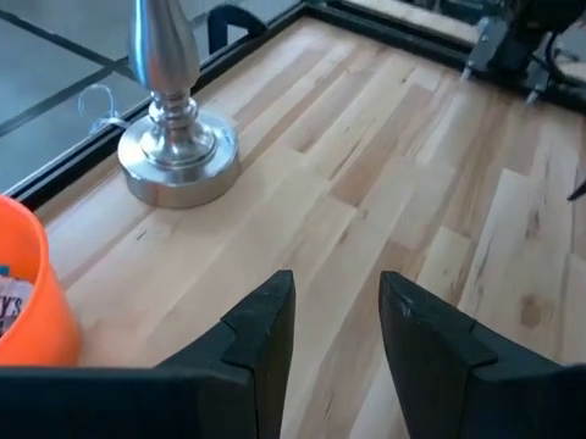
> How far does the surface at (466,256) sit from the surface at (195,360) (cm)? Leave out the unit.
40.0
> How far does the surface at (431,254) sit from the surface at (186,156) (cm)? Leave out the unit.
27.3
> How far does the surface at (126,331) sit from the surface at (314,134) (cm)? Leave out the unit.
32.0
